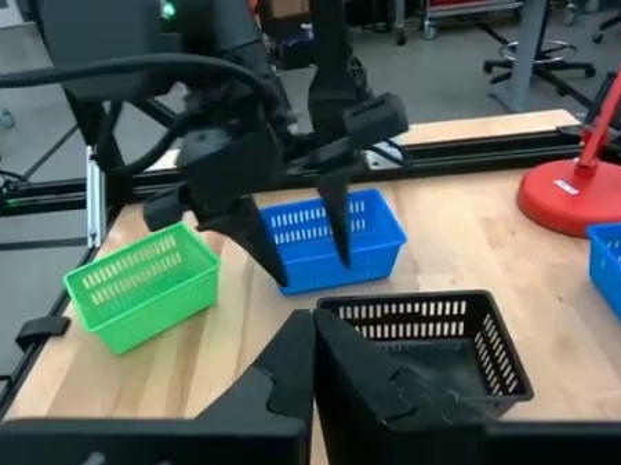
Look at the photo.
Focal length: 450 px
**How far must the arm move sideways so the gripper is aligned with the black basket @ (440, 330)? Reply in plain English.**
The left-right offset of the black basket @ (440, 330) with respect to the end effector is 0.151 metres to the right.

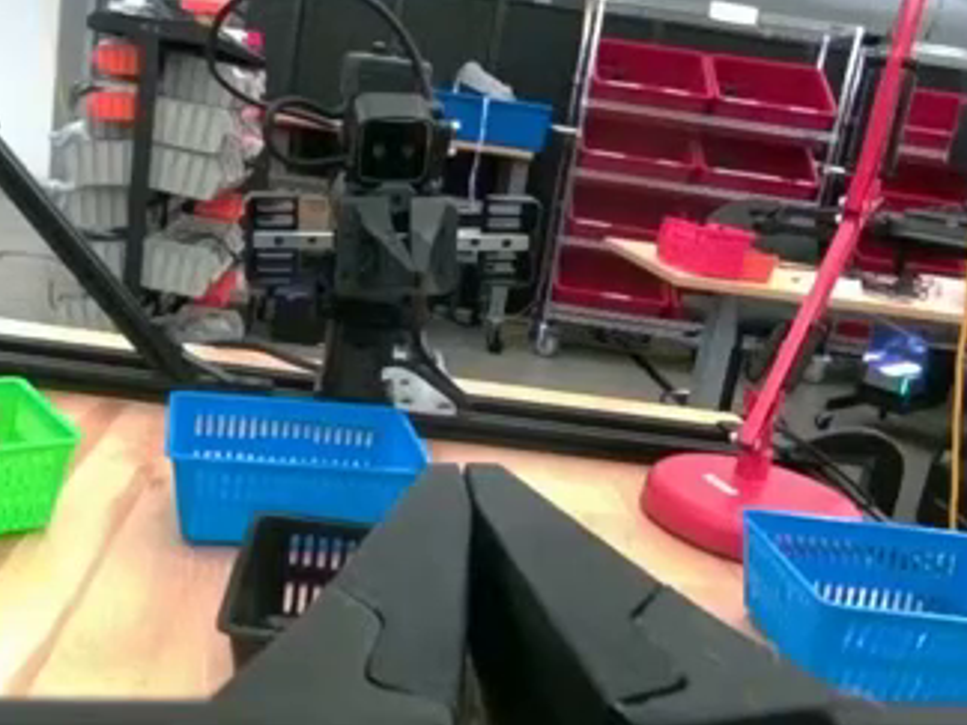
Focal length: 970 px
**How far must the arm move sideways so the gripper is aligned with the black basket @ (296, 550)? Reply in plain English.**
The left-right offset of the black basket @ (296, 550) with respect to the end effector is 0.046 metres to the left.

